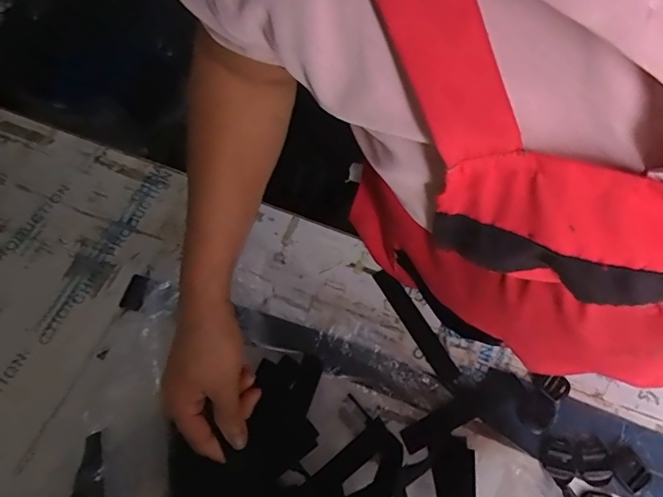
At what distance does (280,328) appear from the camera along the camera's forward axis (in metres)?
0.558

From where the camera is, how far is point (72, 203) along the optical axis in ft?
2.082

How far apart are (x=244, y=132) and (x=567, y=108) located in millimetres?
300

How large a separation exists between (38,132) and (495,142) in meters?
0.655

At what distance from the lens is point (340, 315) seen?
1.828 feet

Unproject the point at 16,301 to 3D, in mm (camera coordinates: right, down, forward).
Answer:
(-336, 57, 594)

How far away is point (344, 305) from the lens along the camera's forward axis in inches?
22.28

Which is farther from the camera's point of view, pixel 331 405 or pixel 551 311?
pixel 331 405

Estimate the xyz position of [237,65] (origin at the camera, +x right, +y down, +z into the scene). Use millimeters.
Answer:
(-76, -154, 424)

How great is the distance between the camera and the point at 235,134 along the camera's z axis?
0.427m

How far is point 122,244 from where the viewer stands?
2.016 feet

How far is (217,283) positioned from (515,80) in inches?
11.97

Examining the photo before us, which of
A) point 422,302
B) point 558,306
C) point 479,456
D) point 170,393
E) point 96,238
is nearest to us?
point 558,306

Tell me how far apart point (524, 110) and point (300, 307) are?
0.413 meters

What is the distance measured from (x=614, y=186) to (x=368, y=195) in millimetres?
317

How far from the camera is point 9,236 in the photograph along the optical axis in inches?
24.85

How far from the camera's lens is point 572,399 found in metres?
0.503

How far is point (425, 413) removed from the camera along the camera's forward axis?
1.651ft

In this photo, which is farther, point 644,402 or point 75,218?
point 75,218

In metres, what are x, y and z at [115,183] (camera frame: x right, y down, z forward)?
(-0.258, -0.080, 0.642)

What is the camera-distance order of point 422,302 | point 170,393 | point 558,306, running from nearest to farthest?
point 558,306
point 170,393
point 422,302

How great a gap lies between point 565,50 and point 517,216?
0.077 m

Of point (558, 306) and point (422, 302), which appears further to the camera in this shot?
point (422, 302)
